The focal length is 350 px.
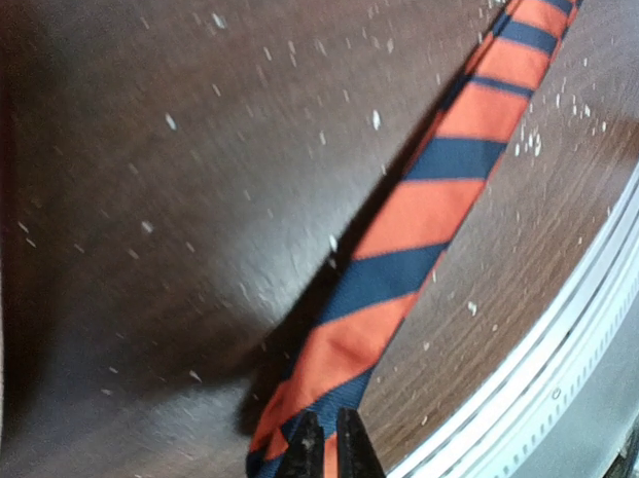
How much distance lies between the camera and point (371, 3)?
120 mm

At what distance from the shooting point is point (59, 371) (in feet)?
0.309

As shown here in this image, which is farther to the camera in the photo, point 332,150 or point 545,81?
point 545,81

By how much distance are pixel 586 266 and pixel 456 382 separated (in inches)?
5.66

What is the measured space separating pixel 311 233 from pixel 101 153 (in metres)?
0.078

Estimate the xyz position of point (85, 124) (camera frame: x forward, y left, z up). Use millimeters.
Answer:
(90, 75, 37)

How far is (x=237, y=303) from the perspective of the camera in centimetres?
11.7

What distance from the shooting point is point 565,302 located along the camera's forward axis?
198 millimetres

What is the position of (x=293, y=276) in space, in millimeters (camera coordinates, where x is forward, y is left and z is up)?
(123, 9, -13)

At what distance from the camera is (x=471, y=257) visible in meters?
0.155

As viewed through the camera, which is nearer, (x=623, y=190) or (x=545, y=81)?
(x=545, y=81)

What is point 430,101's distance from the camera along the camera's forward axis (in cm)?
13.5

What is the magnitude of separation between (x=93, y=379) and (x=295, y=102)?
0.406 feet

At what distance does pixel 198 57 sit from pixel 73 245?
0.244 ft

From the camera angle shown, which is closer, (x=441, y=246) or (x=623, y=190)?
(x=441, y=246)

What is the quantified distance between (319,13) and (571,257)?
21.5cm

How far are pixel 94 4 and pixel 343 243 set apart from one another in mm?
128

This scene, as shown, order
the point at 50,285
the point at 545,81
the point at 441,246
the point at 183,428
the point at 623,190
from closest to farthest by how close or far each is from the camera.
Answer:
the point at 50,285 < the point at 183,428 < the point at 441,246 < the point at 545,81 < the point at 623,190

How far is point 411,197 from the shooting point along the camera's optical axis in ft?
0.431

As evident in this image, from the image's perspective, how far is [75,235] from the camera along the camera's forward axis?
0.094 meters

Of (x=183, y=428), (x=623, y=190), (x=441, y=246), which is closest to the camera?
(x=183, y=428)

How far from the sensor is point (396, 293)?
132 millimetres

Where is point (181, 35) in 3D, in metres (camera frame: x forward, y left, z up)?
(0.097, 0.047, 0.069)
